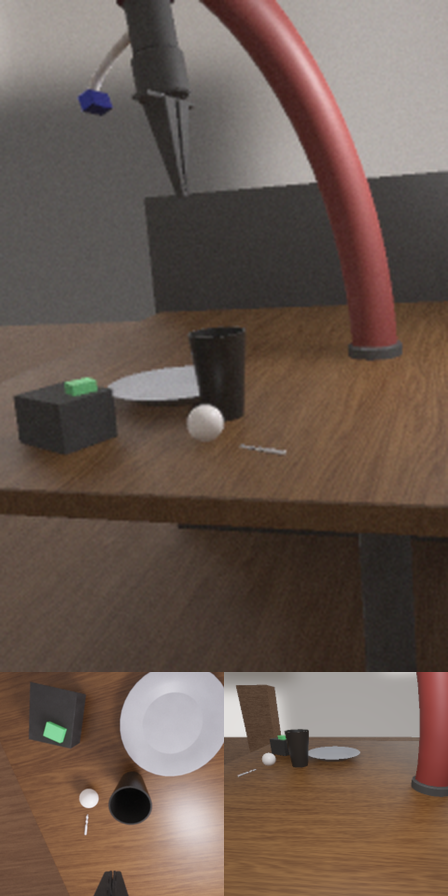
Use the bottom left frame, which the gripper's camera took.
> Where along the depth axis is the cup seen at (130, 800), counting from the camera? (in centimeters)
41.3cm
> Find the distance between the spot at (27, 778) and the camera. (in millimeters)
465mm
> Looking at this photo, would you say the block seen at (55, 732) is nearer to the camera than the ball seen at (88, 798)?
yes
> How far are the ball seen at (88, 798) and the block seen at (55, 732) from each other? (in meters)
0.153m
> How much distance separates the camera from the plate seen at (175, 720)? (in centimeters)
37.2cm
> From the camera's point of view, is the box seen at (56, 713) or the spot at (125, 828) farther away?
the spot at (125, 828)
